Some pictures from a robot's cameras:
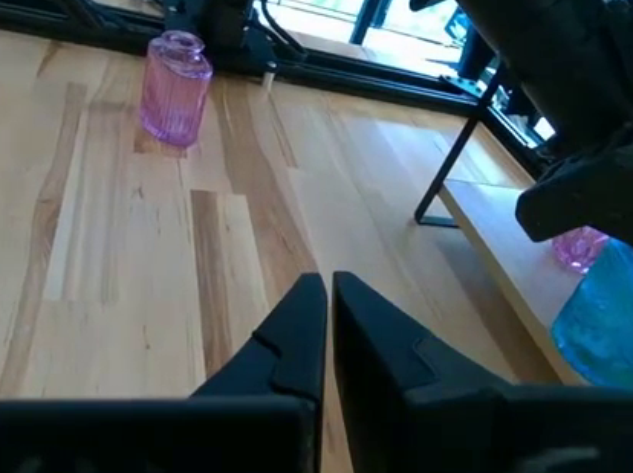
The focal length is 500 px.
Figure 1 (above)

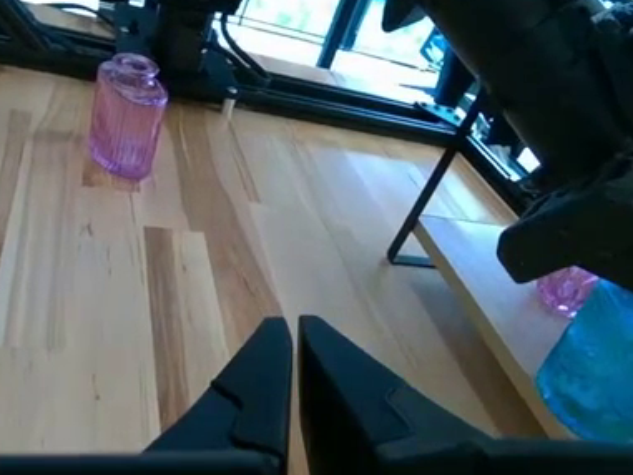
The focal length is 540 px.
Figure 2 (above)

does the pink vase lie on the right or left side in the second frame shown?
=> left
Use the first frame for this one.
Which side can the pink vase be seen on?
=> left
